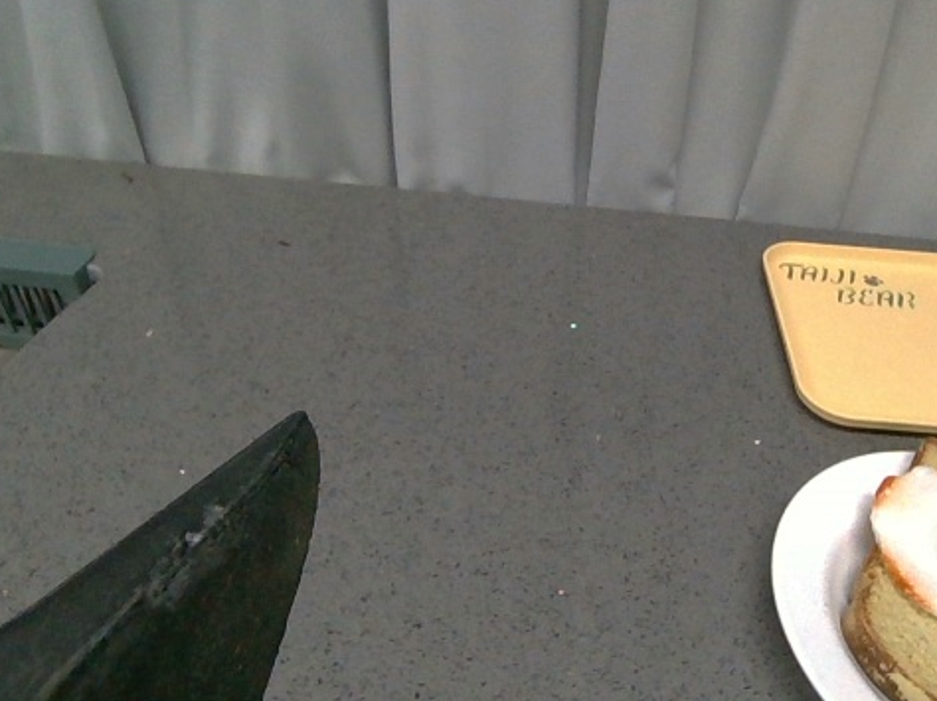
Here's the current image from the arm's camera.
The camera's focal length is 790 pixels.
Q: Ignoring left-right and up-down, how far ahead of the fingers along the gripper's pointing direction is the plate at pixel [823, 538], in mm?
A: 207
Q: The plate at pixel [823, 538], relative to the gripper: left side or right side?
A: right
